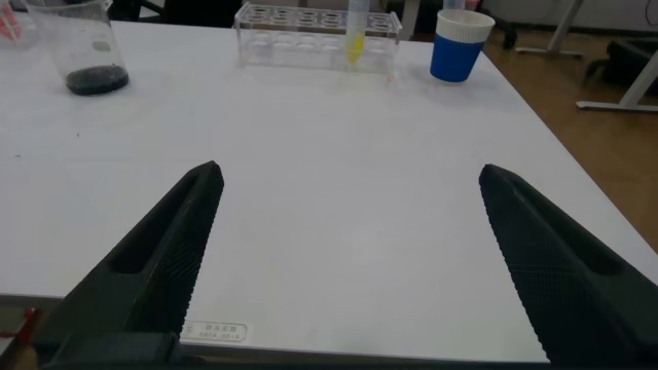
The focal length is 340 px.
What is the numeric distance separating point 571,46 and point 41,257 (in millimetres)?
3760

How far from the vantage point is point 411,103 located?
0.46m

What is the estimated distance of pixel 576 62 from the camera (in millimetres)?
2613

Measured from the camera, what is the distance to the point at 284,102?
44.2 cm

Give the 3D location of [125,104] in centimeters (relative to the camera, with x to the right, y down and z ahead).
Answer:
(-25.3, -10.6, 41.8)

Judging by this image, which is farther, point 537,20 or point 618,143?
point 537,20

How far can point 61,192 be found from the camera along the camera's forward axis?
0.30 m

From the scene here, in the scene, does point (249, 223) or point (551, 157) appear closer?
point (249, 223)

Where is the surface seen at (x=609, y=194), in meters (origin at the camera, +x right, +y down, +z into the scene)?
(1.261, 0.028, 1.472)

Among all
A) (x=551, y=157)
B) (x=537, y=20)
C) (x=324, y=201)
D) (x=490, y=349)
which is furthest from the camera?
(x=537, y=20)

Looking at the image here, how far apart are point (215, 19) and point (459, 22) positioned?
937mm

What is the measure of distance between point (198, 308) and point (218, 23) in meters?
1.17

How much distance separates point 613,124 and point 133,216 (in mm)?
2487

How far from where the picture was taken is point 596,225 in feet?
1.01

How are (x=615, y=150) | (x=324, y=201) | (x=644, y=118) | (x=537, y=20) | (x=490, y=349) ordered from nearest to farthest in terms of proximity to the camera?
(x=490, y=349), (x=324, y=201), (x=615, y=150), (x=644, y=118), (x=537, y=20)

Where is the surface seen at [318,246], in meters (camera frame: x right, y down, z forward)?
(-0.007, 0.047, 0.274)

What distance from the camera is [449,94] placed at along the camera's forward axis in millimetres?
485

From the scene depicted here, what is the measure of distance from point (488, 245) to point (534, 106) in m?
2.15

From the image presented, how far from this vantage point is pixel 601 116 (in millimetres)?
1982

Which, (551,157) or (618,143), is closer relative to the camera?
(551,157)

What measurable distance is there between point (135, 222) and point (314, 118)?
0.23 metres

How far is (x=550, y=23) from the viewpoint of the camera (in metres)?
3.17

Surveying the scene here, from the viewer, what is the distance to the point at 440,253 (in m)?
0.28
